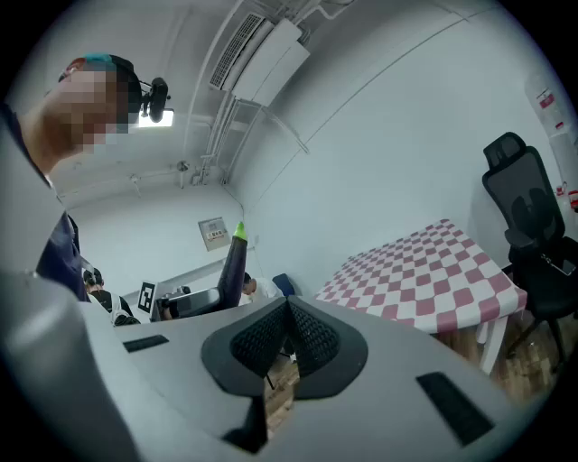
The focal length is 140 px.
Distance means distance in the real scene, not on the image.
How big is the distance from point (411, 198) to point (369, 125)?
0.74m

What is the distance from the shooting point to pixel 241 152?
2.21 metres

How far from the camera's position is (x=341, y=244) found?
57.32 inches

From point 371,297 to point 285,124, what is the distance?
77.45 inches

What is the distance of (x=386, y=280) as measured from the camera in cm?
62.3

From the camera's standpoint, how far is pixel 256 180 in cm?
217.8

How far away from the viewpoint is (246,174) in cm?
233.7

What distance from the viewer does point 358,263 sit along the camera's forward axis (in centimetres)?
110.5

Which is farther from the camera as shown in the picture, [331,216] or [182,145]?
[182,145]

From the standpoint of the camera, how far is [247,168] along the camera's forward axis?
226.0 cm

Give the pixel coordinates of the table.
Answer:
(424, 272)

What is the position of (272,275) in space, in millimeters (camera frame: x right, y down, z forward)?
(-318, 857, 2442)

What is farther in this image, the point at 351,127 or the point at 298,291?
the point at 298,291

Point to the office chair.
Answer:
[524, 226]

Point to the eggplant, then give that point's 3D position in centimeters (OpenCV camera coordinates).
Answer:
(236, 272), at (-8.5, 6.8, 20.5)

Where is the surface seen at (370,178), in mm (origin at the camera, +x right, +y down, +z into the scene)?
(742, -470, 1094)

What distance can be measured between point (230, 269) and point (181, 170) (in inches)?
87.04

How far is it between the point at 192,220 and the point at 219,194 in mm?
773

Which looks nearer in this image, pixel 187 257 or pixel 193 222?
pixel 187 257

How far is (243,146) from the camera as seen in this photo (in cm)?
210.5
